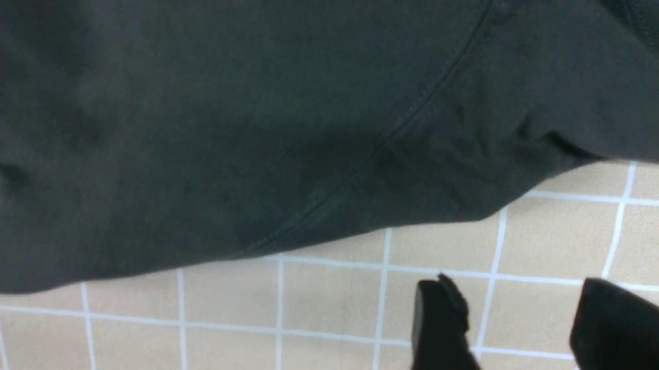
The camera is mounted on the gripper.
- Is point (x=387, y=104) or the worktop at (x=330, y=302) the nearer one?
- Point (x=387, y=104).
- From the camera, how far is point (x=107, y=102), in cm? Roughly is fine. Write numbers in words.
- Nineteen centimetres.
- What's the distance from my viewpoint to point (x=50, y=292), in cm? Roughly is fine. Write numbers in words.
- Twenty-three centimetres.
- Point (x=605, y=74) closer than point (x=559, y=298)?
- Yep.
- Estimate the distance between the camera and point (x=131, y=325). [cm] Roughly is fine. Write numbers in words.
- Twenty-three centimetres.
- Estimate how far from the lens point (x=48, y=295) is. [cm] Roughly is fine. Write numbers in words.
- Twenty-three centimetres.
- Can you estimate how far point (x=387, y=104) is from the worktop at (x=330, y=302), in cm? Roughly is fine. Write numbers in words.
- Ten centimetres.
